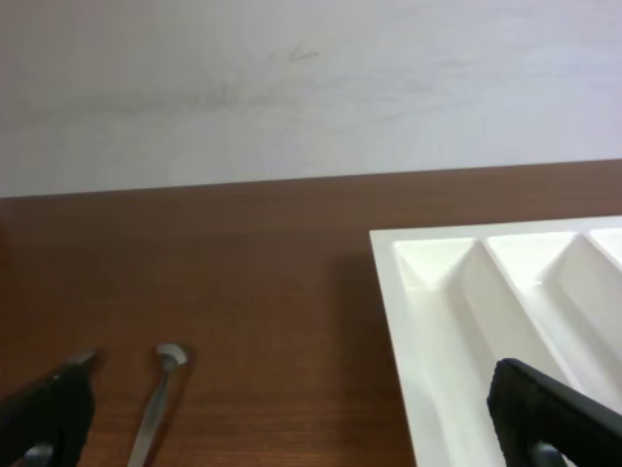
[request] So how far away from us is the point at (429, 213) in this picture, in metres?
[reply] Approx. 0.505 metres.
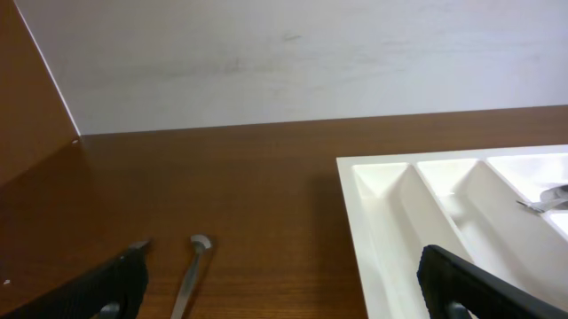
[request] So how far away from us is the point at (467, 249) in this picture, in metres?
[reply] Approx. 0.241 metres.
